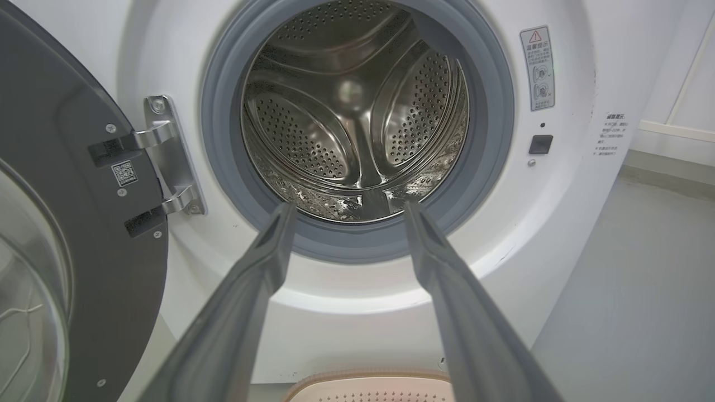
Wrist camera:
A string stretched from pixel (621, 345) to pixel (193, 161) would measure 89.7 centimetres.
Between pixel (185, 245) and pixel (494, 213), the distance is 40.4 centimetres.
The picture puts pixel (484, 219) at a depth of 36.5 centimetres.
